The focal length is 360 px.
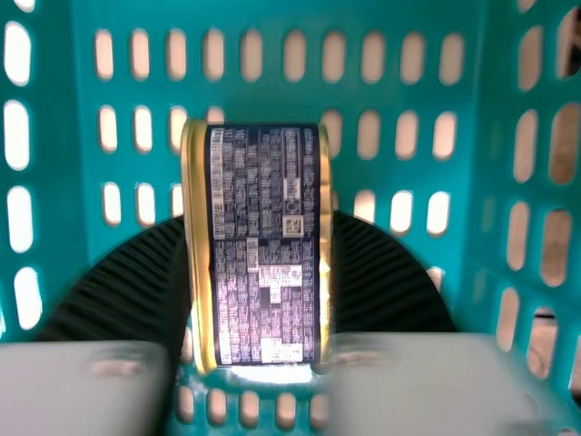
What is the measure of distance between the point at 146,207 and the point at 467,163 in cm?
15.7

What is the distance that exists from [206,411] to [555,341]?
16.9 cm

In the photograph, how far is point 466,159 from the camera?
0.166 metres

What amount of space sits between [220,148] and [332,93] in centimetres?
7.1

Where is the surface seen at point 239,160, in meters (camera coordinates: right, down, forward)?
(-0.017, -0.017, 0.119)

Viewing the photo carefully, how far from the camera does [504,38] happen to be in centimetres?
15.2

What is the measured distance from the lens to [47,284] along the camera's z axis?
0.155 metres

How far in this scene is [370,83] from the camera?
163mm

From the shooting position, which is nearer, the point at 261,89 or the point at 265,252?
the point at 265,252

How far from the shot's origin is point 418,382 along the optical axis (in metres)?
0.061

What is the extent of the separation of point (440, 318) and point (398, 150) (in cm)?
10.2

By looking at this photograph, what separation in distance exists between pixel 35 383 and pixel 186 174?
72 mm

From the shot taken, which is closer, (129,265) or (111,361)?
(111,361)

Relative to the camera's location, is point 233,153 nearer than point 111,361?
No

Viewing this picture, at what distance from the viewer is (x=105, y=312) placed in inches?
3.29

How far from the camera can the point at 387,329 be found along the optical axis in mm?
77

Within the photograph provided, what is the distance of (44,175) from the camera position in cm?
15.1

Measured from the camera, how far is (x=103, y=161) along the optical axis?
0.172 meters

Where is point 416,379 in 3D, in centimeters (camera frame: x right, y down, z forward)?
(2.2, 3.0, 6.2)

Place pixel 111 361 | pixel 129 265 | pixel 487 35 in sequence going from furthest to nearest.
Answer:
pixel 487 35
pixel 129 265
pixel 111 361

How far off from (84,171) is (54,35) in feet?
0.196

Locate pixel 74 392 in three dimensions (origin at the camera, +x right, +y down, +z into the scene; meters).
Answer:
(-0.037, 0.031, 0.060)

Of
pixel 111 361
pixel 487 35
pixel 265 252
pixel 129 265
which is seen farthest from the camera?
pixel 487 35
